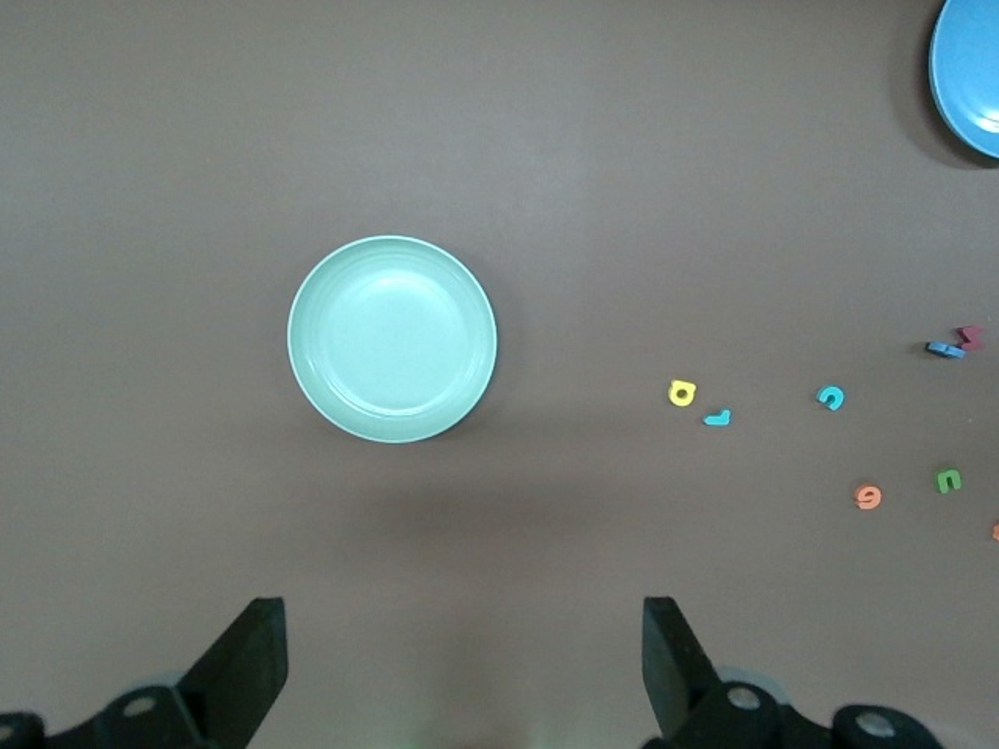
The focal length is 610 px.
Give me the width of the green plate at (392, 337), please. About 19.8 centimetres
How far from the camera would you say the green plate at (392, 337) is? About 59.2 centimetres
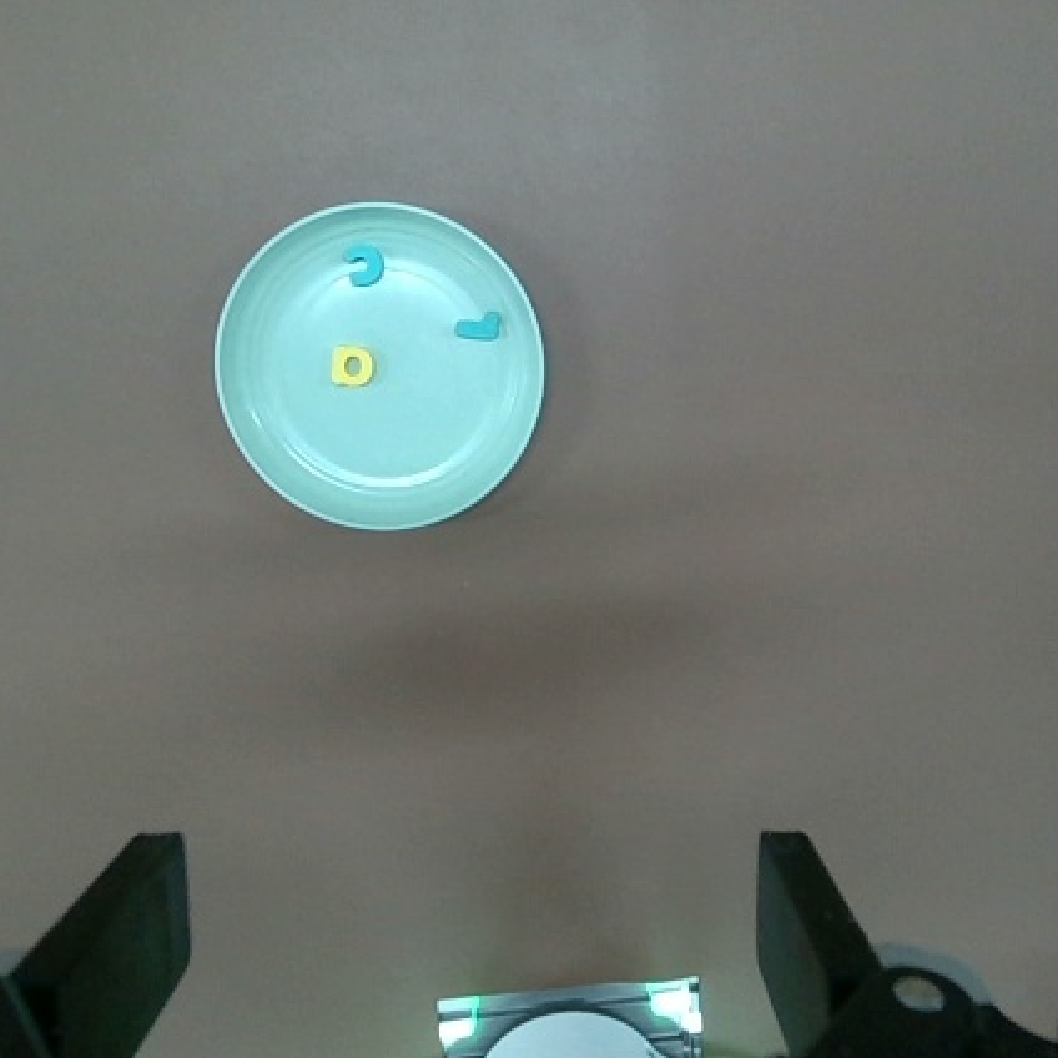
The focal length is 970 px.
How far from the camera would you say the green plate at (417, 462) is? About 61.2 centimetres
